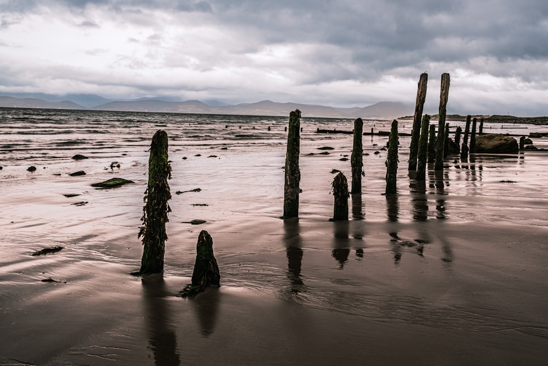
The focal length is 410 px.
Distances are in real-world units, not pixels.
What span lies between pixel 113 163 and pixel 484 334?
20477mm

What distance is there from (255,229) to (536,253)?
17.8ft

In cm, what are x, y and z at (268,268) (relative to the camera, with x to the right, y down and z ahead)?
(-10, 141, 682)

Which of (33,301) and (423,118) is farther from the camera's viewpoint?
(423,118)

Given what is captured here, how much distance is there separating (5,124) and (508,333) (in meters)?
68.9

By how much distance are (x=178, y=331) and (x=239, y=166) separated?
1747 centimetres

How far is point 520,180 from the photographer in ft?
52.4

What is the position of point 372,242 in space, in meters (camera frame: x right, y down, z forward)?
(1.96, 1.18, 8.17)

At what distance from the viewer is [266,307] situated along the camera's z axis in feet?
17.7

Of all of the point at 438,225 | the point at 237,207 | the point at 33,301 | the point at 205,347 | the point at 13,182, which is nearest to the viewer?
the point at 205,347

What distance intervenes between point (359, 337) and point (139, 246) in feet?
16.4

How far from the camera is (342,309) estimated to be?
5.31 meters

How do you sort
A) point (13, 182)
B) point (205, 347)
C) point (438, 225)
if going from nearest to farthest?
point (205, 347), point (438, 225), point (13, 182)

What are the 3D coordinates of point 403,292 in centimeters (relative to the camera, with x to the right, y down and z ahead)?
(181, 153, 578)

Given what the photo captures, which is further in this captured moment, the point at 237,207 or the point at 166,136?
the point at 237,207

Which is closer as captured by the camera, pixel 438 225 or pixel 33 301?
pixel 33 301

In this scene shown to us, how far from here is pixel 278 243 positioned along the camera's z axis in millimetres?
8164

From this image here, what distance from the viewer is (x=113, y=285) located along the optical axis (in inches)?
240

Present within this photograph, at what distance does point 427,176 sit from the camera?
17.9 m

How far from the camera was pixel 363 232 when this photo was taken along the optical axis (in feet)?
29.4

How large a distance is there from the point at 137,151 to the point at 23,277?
24770 millimetres

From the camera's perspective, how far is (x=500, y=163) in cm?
2312

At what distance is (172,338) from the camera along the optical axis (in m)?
4.61
